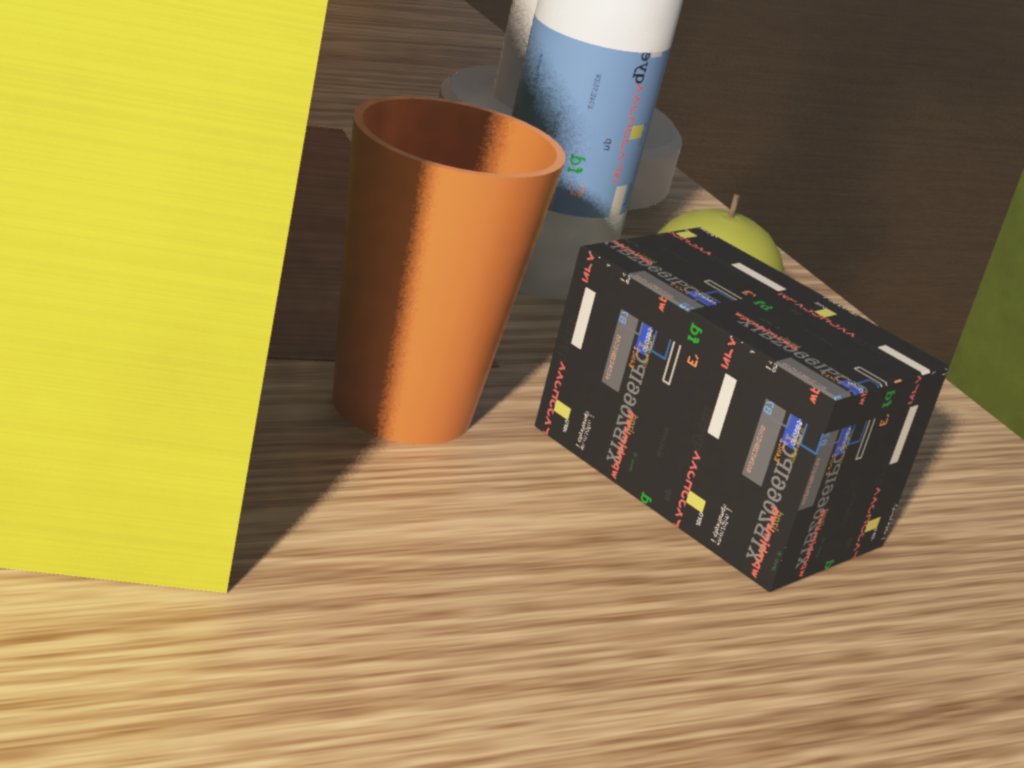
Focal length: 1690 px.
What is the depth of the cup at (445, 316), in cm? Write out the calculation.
True size ~ 12.3 cm
Endpoints: (436, 443), (461, 102)
Size in the image = sqrt((461 - 436)**2 + (443 - 102)**2) = 342 px
Distance = focal length * true size / size in the image = 1690 * 12.3 / 342 = 60.8 cm
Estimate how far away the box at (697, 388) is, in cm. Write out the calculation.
True size ~ 13.6 cm
Endpoints: (563, 314), (898, 500)
Size in the image = sqrt((898 - 563)**2 + (500 - 314)**2) = 383 px
Distance = focal length * true size / size in the image = 1690 * 13.6 / 383 = 60.0 cm
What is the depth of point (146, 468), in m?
0.48
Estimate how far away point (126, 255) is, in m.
0.45
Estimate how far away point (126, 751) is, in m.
0.43
